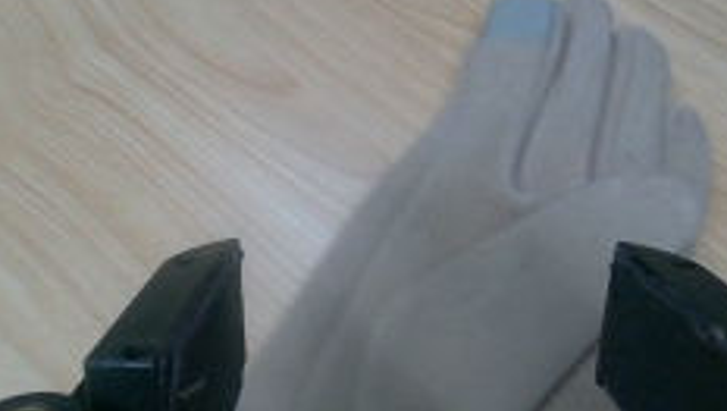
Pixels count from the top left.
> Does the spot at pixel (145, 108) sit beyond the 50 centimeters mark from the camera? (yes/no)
No
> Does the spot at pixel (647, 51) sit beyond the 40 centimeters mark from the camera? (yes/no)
No
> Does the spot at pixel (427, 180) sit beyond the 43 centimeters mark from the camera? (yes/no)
No
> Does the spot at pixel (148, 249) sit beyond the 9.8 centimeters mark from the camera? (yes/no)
Yes
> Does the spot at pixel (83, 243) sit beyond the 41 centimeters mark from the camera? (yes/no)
No
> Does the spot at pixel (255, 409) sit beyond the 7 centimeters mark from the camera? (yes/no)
Yes
